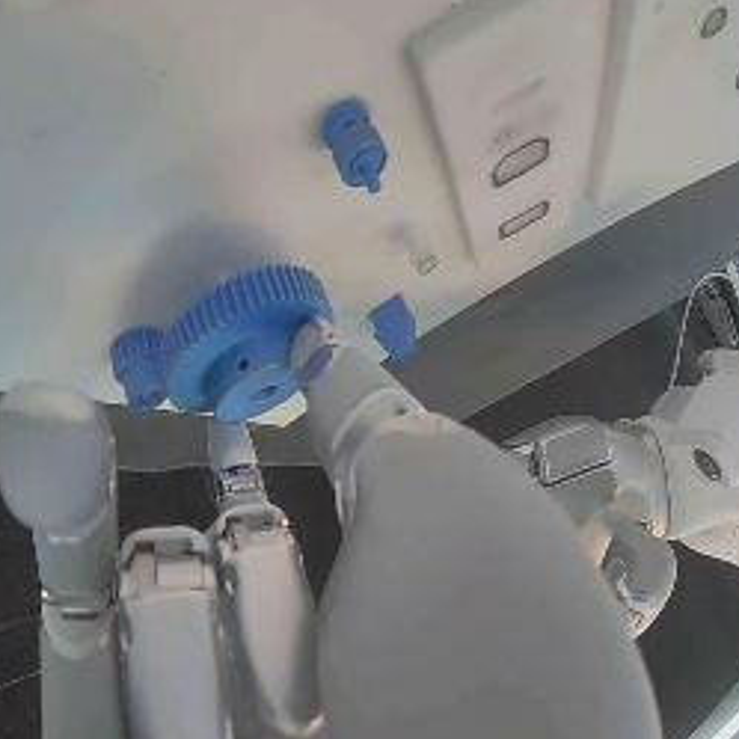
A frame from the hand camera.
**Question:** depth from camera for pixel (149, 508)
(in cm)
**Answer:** 57.2 centimetres

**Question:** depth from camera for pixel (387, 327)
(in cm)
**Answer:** 20.4 centimetres

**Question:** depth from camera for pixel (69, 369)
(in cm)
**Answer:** 13.1 centimetres

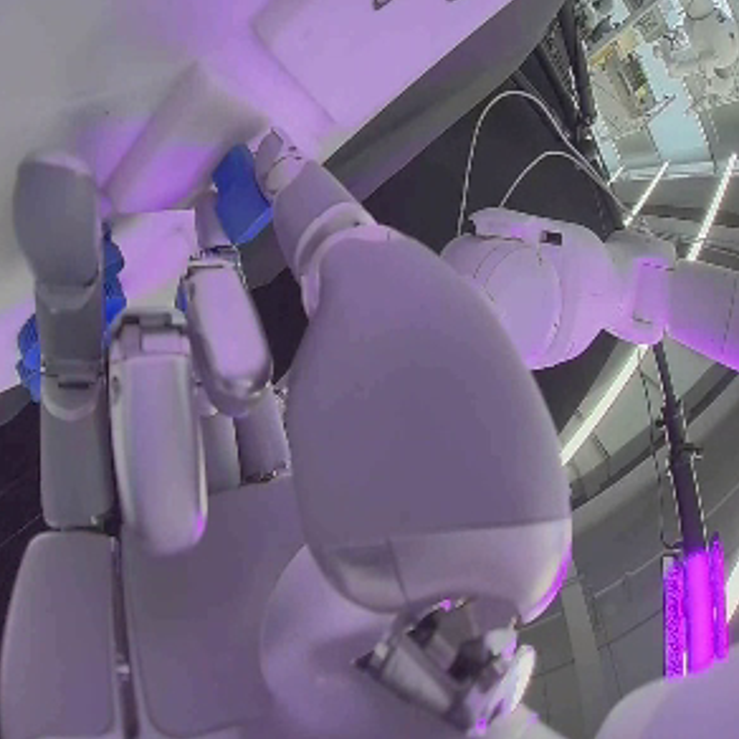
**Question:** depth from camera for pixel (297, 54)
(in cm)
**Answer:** 8.3 centimetres

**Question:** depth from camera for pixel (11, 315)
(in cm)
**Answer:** 8.8 centimetres

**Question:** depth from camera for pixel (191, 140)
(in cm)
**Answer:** 8.4 centimetres

